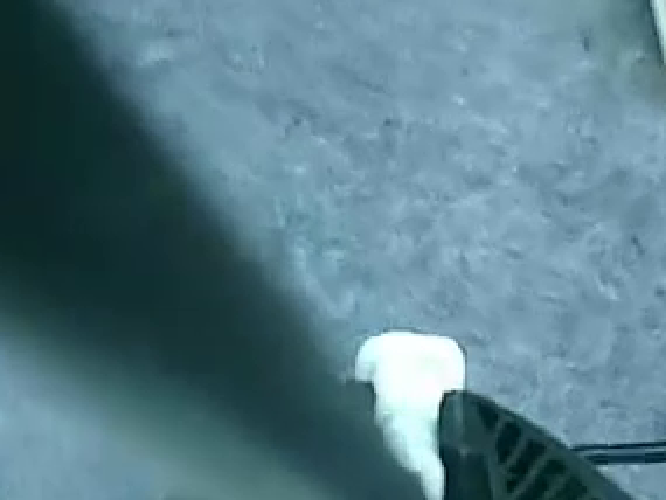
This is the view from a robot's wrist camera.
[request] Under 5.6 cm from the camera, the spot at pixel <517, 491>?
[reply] No.
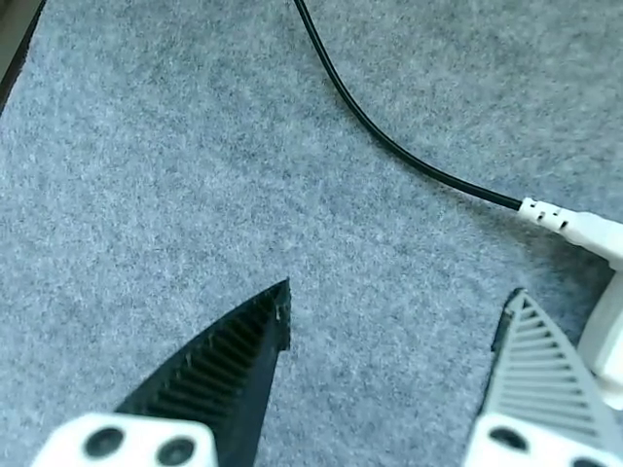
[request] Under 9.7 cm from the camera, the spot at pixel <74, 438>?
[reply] Yes.
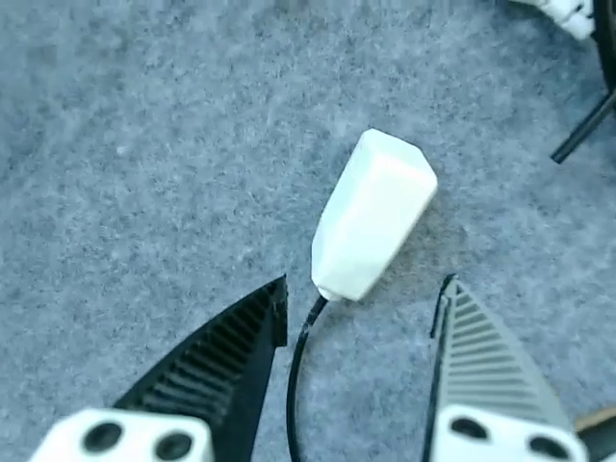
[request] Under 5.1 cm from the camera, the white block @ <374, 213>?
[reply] No.
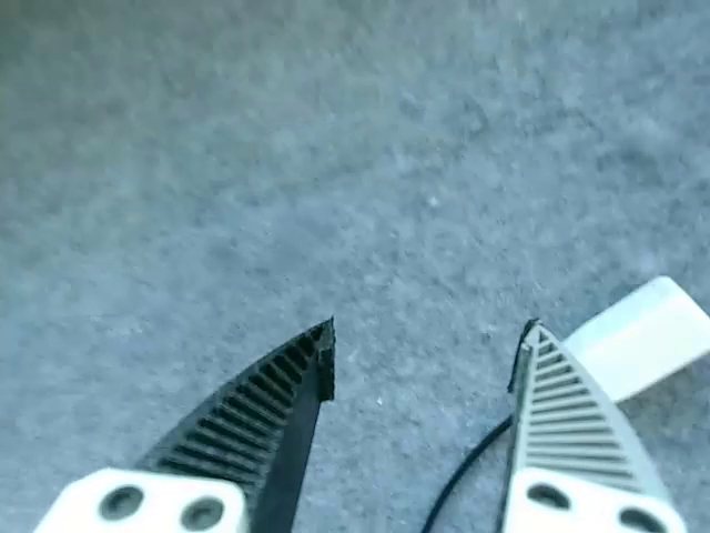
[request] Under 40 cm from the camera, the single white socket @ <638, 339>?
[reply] Yes.
